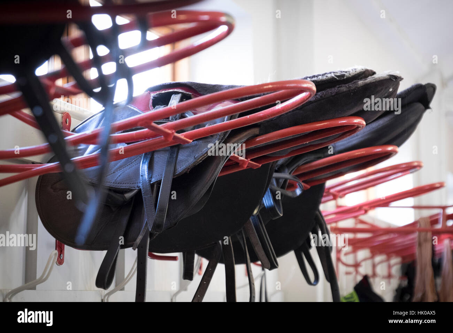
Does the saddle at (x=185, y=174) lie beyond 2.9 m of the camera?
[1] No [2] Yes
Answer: 1
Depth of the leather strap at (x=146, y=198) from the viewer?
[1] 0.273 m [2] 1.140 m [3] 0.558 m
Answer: 2
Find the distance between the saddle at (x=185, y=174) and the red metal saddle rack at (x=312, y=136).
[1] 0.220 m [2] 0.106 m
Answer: 1
